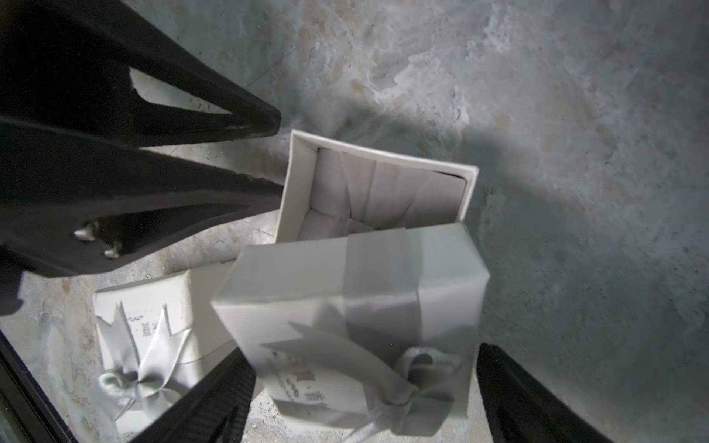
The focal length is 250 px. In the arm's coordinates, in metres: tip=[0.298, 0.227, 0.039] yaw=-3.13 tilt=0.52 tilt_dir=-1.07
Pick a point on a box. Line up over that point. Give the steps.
Box: pixel (183, 291)
Where the gripper would land: (362, 361)
Gap right in the picture: about -0.084 m
Gap up in the picture: about 0.019 m
Picture right, in the arm's axes = (cos(yaw), sin(yaw)) = (cos(-3.13), sin(-3.13)) = (-1.000, -0.012)
Picture up, in the arm's axes = (-sin(yaw), cos(yaw)) = (0.012, -1.000)
Move = gap right * picture right + gap up * picture up = -0.084 * (-1.000, -0.012) + 0.019 * (0.012, -1.000) = (0.084, -0.018) m
New position = tip + move = (0.298, 0.227) + (0.084, -0.018) = (0.382, 0.209) m
Length of the move = sqrt(0.084^2 + (-0.018)^2) = 0.086 m
Lined up to begin with (within 0.02 m)? 0.086 >= 0.02, so no
